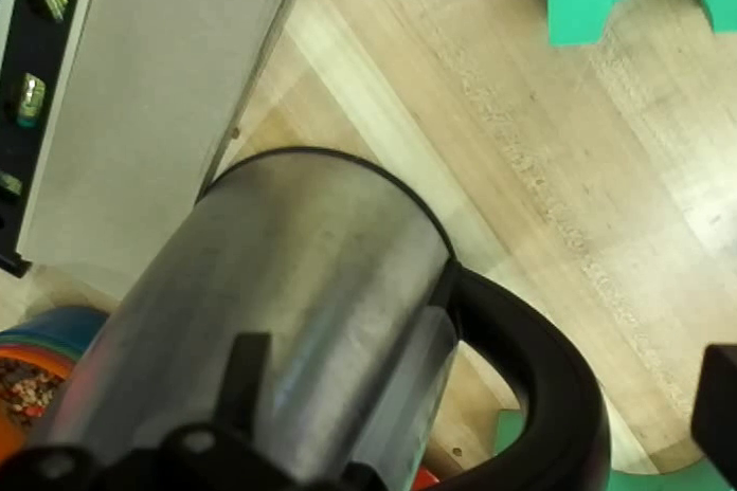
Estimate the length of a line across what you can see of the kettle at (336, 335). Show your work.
True span: about 19.0 cm
Edges: (133, 286), (601, 400)
Span in the image = sqrt((601 - 133)^2 + (400 - 286)^2) = 482 px
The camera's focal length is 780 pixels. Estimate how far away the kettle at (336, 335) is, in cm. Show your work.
Distance from the camera = focal length * true span / span in the image = 780 * 19.0 / 482 = 30.7 cm
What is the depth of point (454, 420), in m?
0.453
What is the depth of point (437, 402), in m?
0.327
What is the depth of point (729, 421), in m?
0.147
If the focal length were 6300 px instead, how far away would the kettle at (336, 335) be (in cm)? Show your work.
Distance from the camera = focal length * true span / span in the image = 6300 * 19.0 / 482 = 248.3 cm
